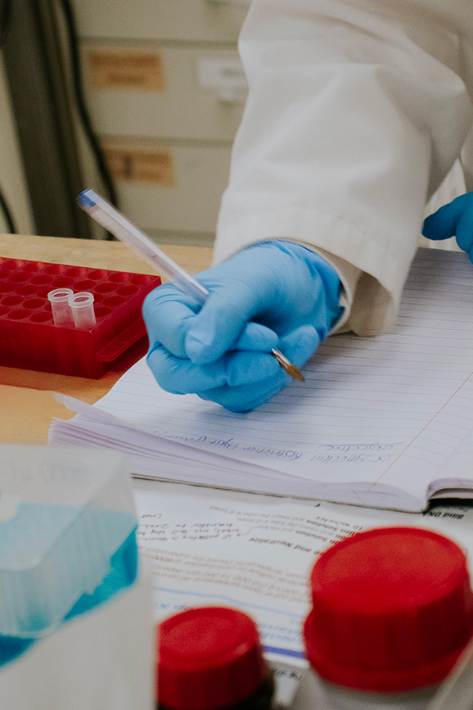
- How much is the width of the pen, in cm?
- 0.8 centimeters.
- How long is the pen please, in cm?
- 13.9 centimeters.
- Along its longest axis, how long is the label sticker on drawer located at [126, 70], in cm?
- 7.3 centimeters.
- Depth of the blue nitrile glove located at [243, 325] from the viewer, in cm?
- 54.9 centimeters.
